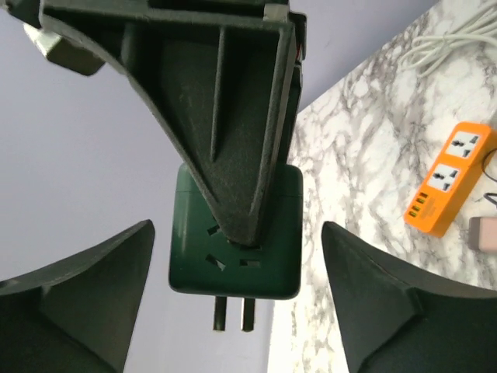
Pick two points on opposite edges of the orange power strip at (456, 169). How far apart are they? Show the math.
True size ≈ 15.9 cm
Edge pixels: (420, 231), (483, 124)
Apparent size = sqrt((483 - 420)^2 + (231 - 124)^2) = 124 px
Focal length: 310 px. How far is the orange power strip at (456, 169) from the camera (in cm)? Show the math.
Depth = focal length * true size / apparent size = 310 * 15.9 / 124 = 39.8 cm
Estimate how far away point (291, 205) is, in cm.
12.8
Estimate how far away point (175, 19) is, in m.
0.105
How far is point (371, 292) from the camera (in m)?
0.089
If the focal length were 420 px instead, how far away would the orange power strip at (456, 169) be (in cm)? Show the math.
Depth = focal length * true size / apparent size = 420 * 15.9 / 124 = 53.9 cm
